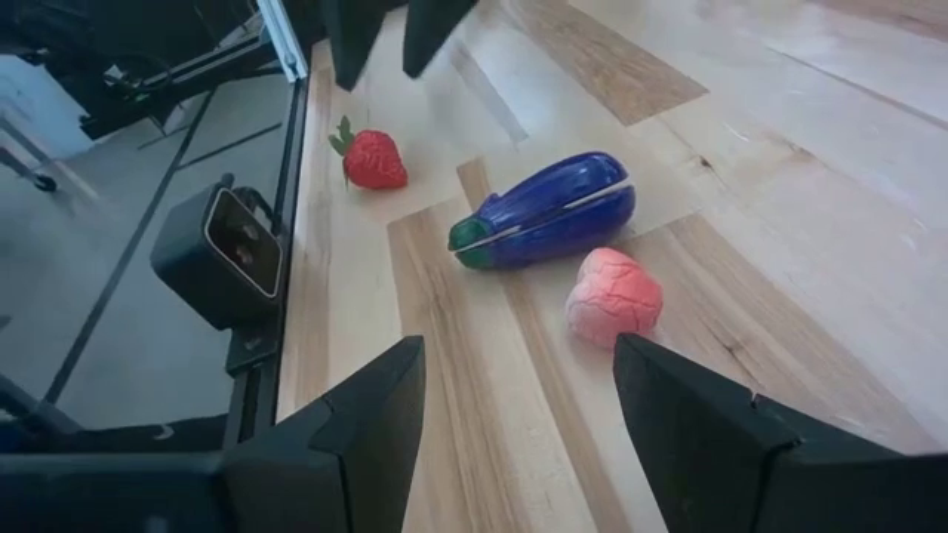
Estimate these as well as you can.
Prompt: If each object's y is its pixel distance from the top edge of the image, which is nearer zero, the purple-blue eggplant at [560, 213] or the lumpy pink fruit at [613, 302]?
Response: the purple-blue eggplant

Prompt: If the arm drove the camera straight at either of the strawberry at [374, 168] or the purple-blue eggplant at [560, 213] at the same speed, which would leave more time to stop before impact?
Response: the strawberry

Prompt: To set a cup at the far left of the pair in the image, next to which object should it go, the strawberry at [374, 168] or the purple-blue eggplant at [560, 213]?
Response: the strawberry

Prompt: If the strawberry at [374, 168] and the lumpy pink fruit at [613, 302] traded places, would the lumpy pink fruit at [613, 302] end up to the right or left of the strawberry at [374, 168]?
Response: left

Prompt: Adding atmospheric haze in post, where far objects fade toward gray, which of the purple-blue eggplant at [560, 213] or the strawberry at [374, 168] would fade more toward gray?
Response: the strawberry

